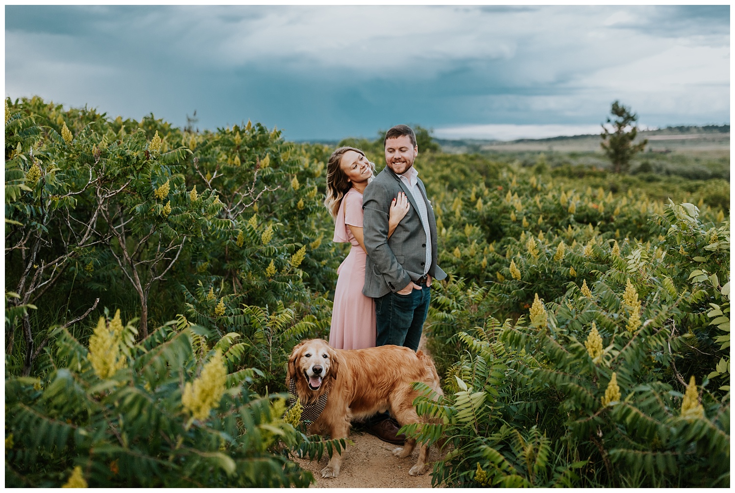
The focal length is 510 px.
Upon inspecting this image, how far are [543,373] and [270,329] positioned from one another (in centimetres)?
270

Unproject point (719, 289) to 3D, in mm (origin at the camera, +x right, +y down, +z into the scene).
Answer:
(2819, 341, 4055)

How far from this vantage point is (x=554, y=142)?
204ft

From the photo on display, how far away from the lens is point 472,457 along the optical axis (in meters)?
3.44

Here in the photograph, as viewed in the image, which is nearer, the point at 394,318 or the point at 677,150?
the point at 394,318

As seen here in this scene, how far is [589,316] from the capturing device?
353cm

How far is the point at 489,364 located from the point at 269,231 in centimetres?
274

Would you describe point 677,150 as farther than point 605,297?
Yes

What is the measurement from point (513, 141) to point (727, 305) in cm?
6477

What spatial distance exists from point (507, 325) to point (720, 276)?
6.56 ft

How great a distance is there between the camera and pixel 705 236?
14.1 feet

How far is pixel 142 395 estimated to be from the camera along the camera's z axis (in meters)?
2.20

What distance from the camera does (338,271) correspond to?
4984 mm

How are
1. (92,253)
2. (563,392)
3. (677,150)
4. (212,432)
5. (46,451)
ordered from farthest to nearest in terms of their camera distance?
(677,150)
(92,253)
(563,392)
(46,451)
(212,432)

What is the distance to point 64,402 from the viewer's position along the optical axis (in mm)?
2420

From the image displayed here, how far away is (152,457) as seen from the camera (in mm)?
2281

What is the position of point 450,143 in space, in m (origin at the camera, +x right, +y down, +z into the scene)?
(7.45, -9.23, 45.41)

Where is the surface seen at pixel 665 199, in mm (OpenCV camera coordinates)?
(12863, -2029, 21844)

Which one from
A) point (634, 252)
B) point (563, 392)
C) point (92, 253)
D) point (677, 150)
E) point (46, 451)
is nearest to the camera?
point (46, 451)

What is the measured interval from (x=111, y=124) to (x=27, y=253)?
4349 millimetres

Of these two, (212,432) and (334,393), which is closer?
(212,432)

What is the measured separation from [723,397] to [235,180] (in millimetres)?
6171

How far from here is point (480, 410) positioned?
373 cm
